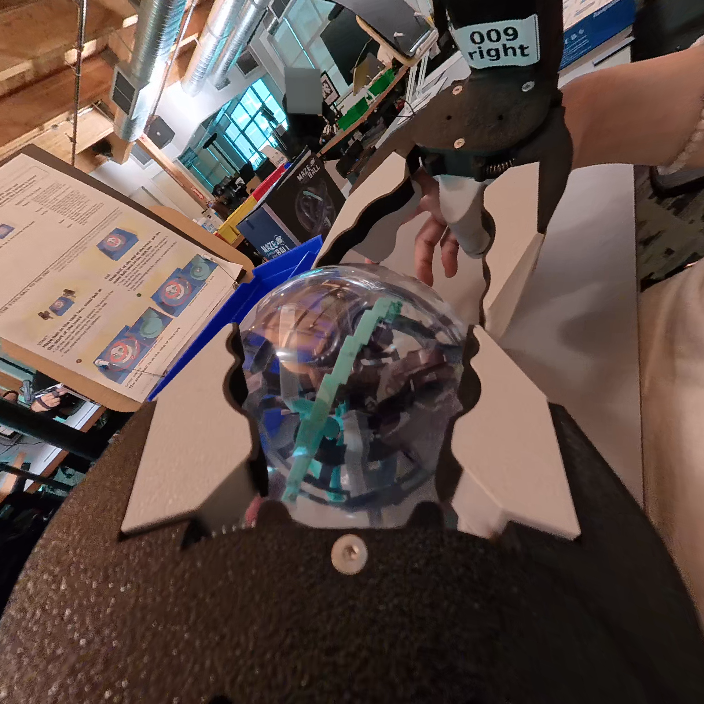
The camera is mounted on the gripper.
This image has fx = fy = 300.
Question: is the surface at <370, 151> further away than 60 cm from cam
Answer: yes

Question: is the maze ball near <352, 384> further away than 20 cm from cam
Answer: no

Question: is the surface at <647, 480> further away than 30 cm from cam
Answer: no

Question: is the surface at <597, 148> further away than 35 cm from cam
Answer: no

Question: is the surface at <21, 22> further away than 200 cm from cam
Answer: yes

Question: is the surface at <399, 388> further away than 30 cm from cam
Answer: no

